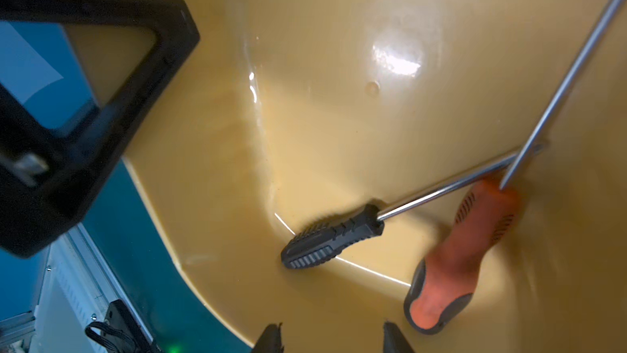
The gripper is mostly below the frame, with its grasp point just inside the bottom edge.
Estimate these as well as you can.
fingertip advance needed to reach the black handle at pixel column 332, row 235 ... 6.2 centimetres
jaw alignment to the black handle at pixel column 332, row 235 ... Right: 0.4 centimetres, then up: 0.5 centimetres
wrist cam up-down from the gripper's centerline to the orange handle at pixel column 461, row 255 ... Up: 1.5 centimetres
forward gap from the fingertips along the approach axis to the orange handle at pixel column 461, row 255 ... 3.2 centimetres
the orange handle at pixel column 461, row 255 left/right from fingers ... Right: 5.9 centimetres
